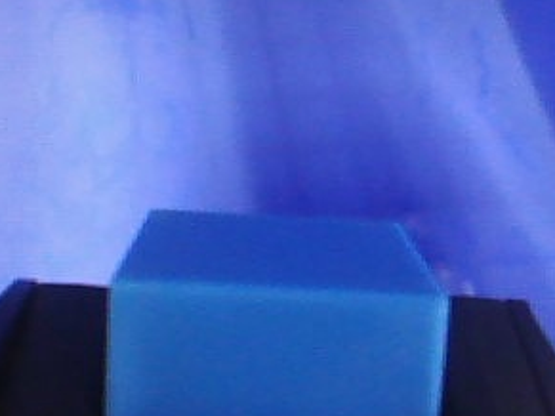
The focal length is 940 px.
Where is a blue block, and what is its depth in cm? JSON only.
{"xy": [277, 344], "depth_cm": 9.4}
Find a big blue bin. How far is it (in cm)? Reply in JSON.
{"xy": [527, 0], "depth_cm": 41.8}
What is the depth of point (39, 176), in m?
0.371
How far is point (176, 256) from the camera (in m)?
0.103
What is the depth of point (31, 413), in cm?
9.4
